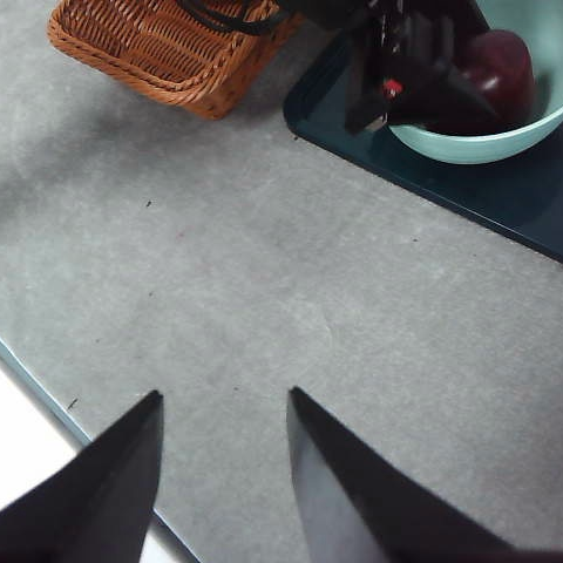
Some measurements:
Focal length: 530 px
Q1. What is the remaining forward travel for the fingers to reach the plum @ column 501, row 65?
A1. Looks like 20.1cm.

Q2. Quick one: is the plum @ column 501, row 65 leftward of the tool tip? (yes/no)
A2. No.

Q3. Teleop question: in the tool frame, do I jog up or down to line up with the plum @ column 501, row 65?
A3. You'd move up.

